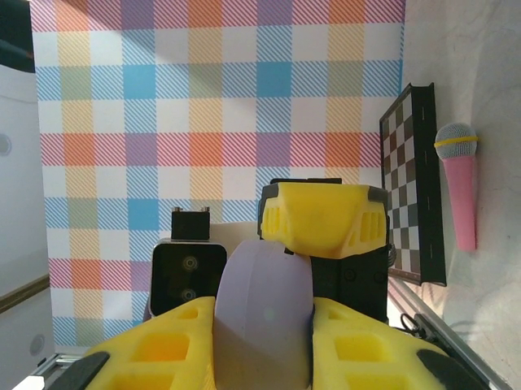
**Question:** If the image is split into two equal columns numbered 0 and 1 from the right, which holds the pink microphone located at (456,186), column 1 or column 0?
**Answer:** column 0

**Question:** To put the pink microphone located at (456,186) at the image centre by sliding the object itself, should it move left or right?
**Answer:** left

